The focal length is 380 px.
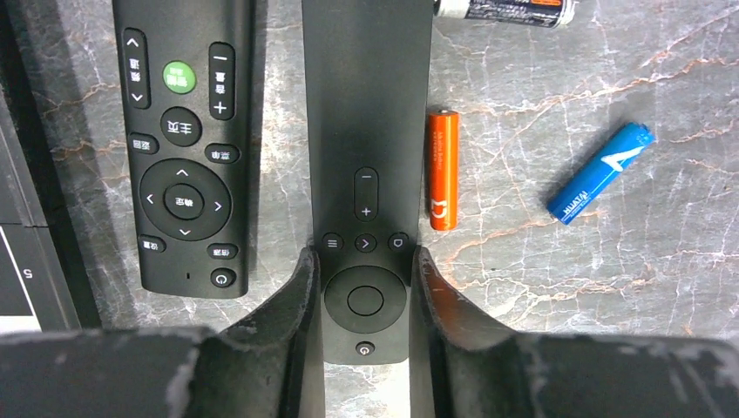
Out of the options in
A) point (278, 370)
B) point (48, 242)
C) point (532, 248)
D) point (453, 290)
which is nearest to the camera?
point (278, 370)

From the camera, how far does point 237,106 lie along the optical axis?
11.6cm

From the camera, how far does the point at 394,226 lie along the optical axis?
0.430ft

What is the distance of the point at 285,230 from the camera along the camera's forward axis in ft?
0.48

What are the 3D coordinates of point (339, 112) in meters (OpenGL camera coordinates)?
(-0.011, 0.030, -0.115)

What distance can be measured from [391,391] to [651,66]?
6.83 inches

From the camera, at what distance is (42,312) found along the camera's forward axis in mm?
132

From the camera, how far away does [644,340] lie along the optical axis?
1.34 inches

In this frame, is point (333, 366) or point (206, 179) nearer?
point (206, 179)

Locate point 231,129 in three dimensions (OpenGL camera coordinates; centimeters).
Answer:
(-4.6, 2.6, -11.9)

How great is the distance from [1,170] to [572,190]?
0.19 metres

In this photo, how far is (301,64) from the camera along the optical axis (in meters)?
0.12

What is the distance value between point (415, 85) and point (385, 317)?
85 mm

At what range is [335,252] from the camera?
134mm

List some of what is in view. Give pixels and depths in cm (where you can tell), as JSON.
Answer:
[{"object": "remote control", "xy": [366, 113], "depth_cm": 11.6}, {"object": "dark battery", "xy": [505, 9]}, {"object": "orange battery", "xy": [443, 170], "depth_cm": 13.1}, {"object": "blue battery", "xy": [601, 172], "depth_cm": 13.5}]

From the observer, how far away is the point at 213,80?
0.11m

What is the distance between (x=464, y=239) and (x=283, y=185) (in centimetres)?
7.5
